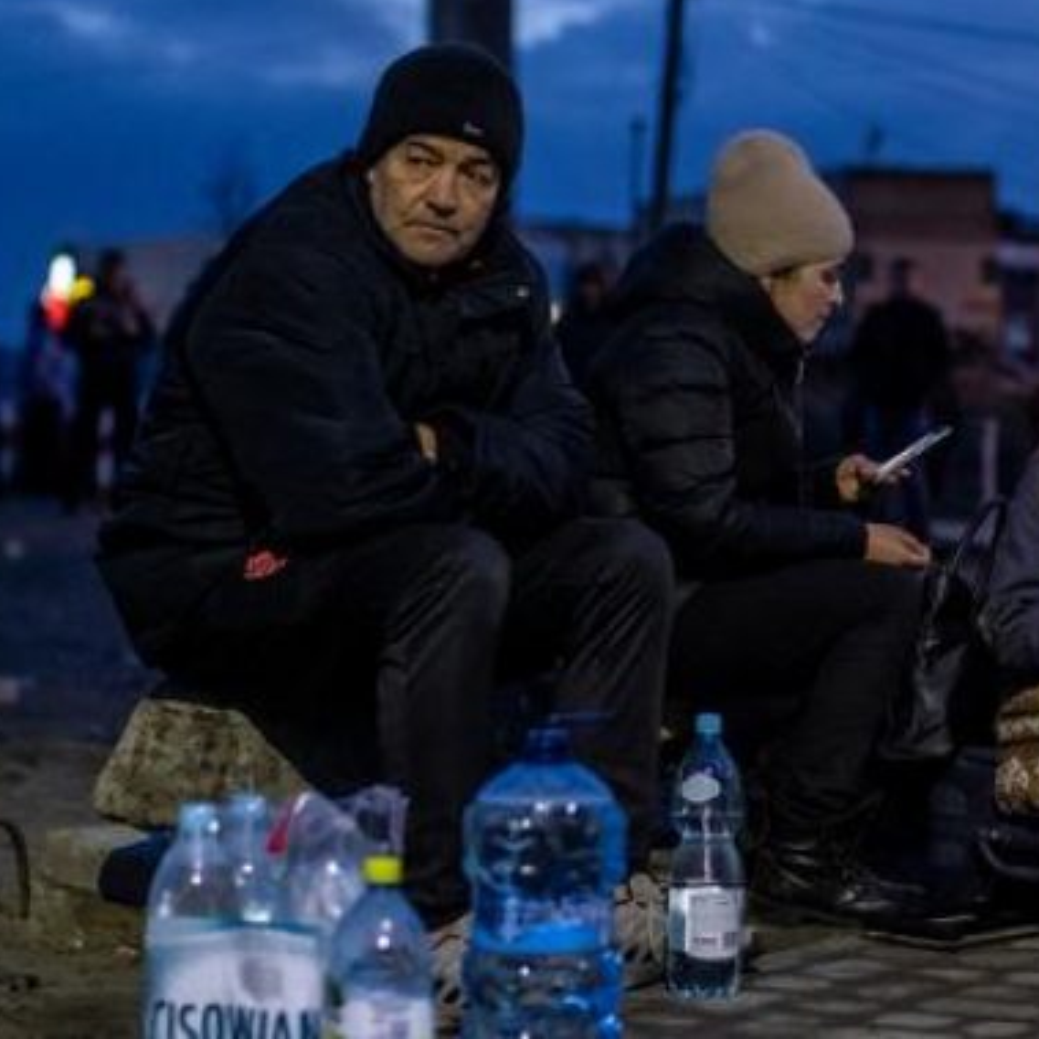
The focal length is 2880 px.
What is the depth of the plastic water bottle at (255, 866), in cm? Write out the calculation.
Opposite edges: (242, 793), (260, 923)
Real size: about 19.6 cm
Size in the image = sqrt((260 - 242)^2 + (923 - 793)^2) = 131 px
Depth = focal length * real size / size in the image = 2880 * 19.6 / 131 = 430.9 cm
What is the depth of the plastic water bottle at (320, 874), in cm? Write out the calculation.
Opposite edges: (328, 798), (323, 939)
Real size: about 21.0 cm
Size in the image = sqrt((328 - 323)^2 + (939 - 798)^2) = 141 px
Depth = focal length * real size / size in the image = 2880 * 21.0 / 141 = 428.9 cm
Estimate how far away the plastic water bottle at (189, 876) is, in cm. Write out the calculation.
Opposite edges: (189, 802), (189, 933)
Real size: about 19.4 cm
Size in the image = 933 - 802 = 131 px
Depth = focal length * real size / size in the image = 2880 * 19.4 / 131 = 426.5 cm
